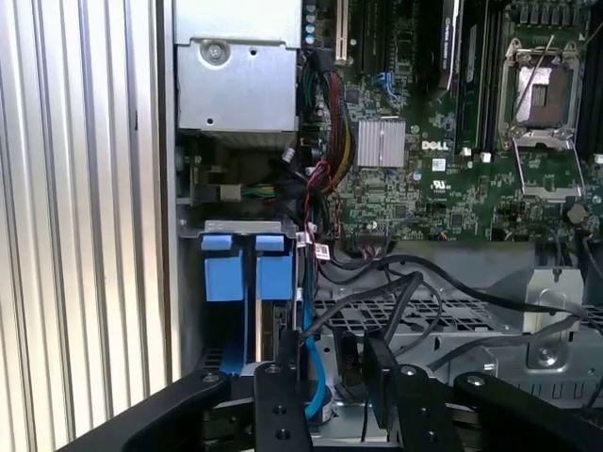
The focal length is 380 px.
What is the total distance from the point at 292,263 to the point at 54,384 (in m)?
0.311

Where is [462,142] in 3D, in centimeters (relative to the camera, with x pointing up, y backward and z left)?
(8.3, -34.7, -15.1)

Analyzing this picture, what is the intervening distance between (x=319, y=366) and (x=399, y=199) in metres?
0.182

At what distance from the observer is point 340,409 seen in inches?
10.48

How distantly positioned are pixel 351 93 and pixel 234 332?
24.1 cm

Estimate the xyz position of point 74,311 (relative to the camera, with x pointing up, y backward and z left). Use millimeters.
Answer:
(-79, -363, 222)

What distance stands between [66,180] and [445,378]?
1.243 ft

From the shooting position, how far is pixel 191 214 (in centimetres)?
22.5

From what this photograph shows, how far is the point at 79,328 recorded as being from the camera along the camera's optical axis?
1.197 ft

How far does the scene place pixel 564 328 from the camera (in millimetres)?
267

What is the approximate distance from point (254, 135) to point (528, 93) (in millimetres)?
290

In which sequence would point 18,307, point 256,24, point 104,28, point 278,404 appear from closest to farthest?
point 278,404 < point 256,24 < point 104,28 < point 18,307

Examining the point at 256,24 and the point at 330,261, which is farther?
the point at 330,261

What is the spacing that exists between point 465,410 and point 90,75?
0.385 meters

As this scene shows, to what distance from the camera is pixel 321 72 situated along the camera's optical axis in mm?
273

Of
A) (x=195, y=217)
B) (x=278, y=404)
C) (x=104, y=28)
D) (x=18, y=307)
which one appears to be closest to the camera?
(x=278, y=404)

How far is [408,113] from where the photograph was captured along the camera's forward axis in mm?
349

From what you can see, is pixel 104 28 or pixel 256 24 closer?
pixel 256 24

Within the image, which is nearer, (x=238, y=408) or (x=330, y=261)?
(x=238, y=408)

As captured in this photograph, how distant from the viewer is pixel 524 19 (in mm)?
342

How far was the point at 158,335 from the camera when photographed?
37.3 centimetres

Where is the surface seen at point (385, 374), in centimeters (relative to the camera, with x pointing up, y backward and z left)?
(-4.8, -12.5, -2.8)

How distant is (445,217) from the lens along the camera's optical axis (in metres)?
0.368
